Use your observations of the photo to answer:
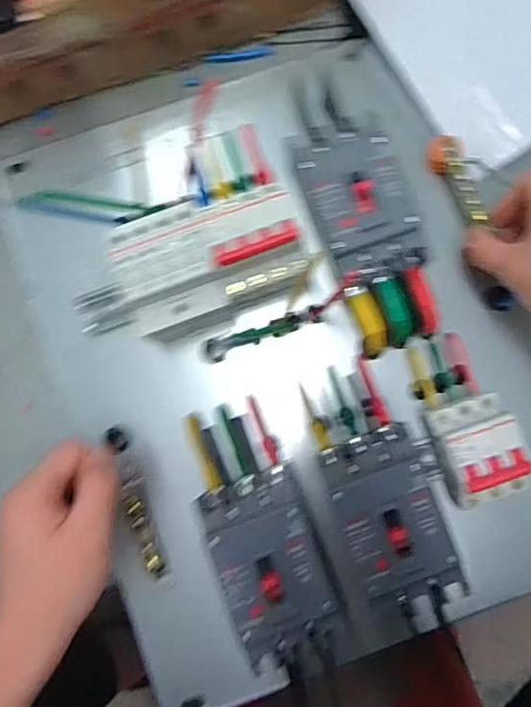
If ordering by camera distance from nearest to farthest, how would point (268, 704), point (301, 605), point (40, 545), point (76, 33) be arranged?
point (40, 545) → point (301, 605) → point (76, 33) → point (268, 704)

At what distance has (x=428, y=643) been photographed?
0.815 meters

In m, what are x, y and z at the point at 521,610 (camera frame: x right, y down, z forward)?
(0.419, 0.420, 0.870)

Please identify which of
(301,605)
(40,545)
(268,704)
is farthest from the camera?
(268,704)

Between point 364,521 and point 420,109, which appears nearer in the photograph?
point 364,521

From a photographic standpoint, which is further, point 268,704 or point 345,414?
point 268,704

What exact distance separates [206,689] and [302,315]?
12.40 inches

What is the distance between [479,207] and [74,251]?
345 mm

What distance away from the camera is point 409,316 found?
44.1 centimetres

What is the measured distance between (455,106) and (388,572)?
0.400 metres

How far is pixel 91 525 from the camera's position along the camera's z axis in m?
0.353

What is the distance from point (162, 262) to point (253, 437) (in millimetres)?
158

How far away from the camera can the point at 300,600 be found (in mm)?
379

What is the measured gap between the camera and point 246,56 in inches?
20.55

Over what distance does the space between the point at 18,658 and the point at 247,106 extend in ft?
1.452

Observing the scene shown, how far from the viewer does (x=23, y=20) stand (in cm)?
41.1

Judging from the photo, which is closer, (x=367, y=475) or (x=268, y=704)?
(x=367, y=475)

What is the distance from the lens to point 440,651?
805mm

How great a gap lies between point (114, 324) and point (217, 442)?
0.136 meters

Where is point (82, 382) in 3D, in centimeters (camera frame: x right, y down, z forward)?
(-15.5, 2.5, 48.1)

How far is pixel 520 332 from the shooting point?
0.458m

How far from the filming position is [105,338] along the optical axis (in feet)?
1.571

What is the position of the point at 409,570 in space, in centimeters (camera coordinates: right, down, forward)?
(10.1, 15.3, 38.0)
